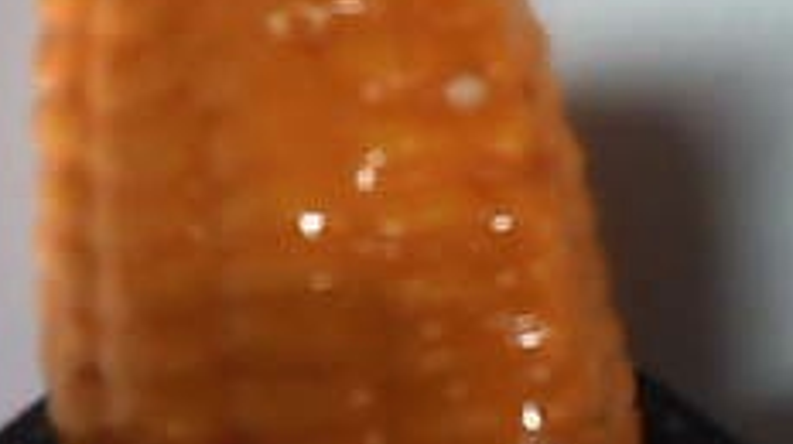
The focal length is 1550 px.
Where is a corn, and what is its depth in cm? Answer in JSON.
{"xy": [343, 391], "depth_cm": 9.8}
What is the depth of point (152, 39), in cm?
10.2
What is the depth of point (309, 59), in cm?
9.9
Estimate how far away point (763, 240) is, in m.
0.14
